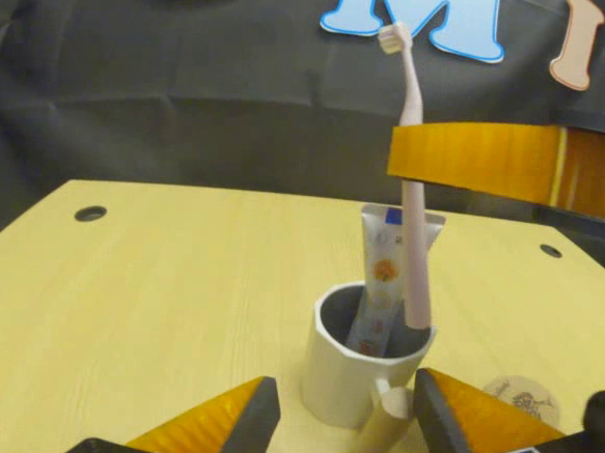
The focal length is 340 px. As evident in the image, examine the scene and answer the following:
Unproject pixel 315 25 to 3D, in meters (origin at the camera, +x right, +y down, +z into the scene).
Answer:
(0.013, -0.450, 0.542)

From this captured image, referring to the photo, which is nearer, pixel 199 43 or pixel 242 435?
pixel 242 435

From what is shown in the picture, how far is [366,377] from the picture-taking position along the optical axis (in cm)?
16.5

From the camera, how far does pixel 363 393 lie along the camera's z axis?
0.174m

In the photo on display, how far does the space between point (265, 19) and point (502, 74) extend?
20.07 inches

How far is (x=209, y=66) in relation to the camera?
0.574 metres

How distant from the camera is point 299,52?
568 millimetres

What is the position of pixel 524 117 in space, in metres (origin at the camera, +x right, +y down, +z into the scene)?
(0.475, -0.282, 0.572)

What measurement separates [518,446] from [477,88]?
2.401 ft

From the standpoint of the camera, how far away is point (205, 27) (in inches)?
20.88

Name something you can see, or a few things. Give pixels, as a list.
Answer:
- toothbrush (413, 203)
- cup (357, 359)
- toothpaste (383, 276)

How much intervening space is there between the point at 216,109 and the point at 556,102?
0.723 metres

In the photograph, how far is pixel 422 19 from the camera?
0.517m

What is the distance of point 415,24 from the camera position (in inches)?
20.67

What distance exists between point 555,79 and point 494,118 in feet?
0.626

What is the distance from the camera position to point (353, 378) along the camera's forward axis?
169 mm

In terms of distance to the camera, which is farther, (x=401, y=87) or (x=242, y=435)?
(x=401, y=87)
